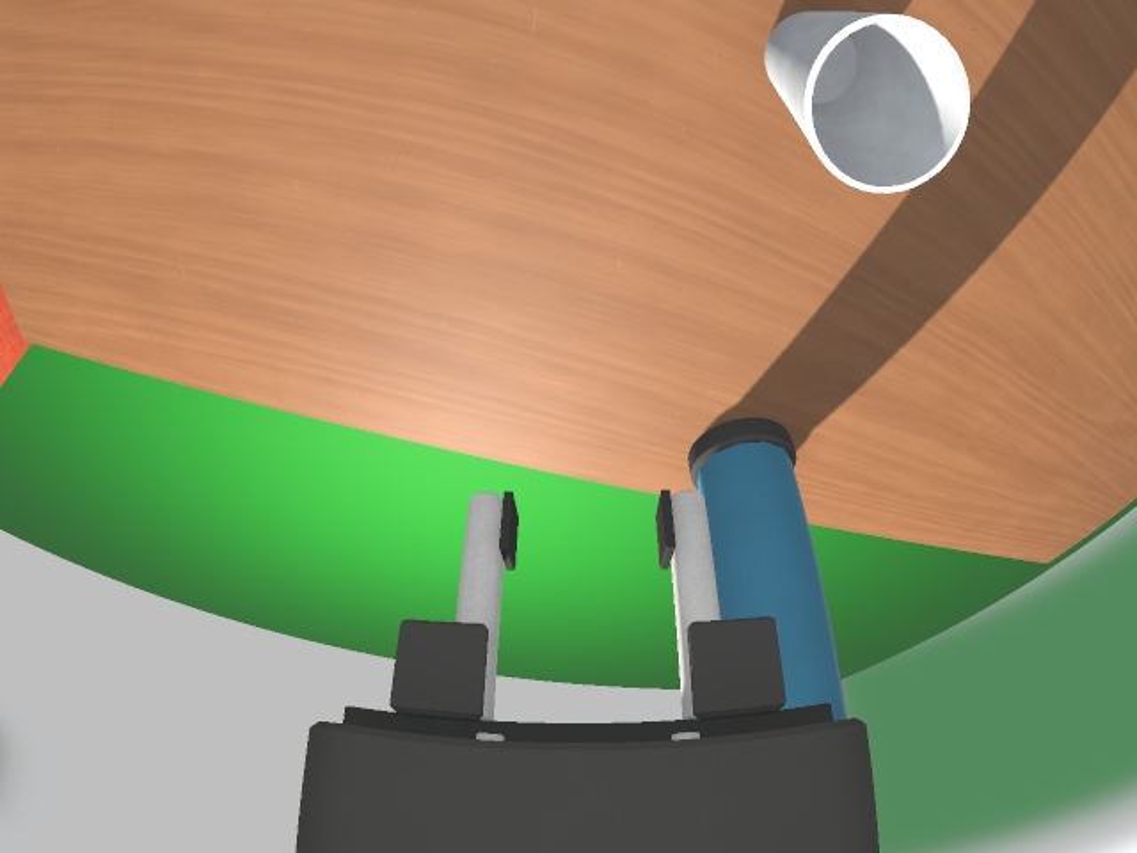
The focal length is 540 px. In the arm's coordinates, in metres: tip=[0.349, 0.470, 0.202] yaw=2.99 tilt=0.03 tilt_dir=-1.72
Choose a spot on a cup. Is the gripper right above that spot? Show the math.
Cup: at (871, 95)
Where the gripper would land: (582, 183)
Gap right in the image ~ 0.137 m
Gap up in the image ~ 0.068 m
Image right, in the arm's axes = (cos(yaw), sin(yaw)) = (cos(2.99), sin(2.99)) = (-0.989, 0.151)
Image up, in the arm's axes = (-sin(yaw), cos(yaw)) = (-0.151, -0.989)
Move = gap right * image right + gap up * image up = 0.137 * (-0.989, 0.151) + 0.068 * (-0.151, -0.989) = (-0.146, -0.047) m
New position = tip + move = (0.349, 0.470) + (-0.146, -0.047) = (0.203, 0.423) m
Length of the move = sqrt((-0.146)**2 + (-0.047)**2) = 0.153 m
Lined up (within 0.02 m)? 0.153 >= 0.02, so no
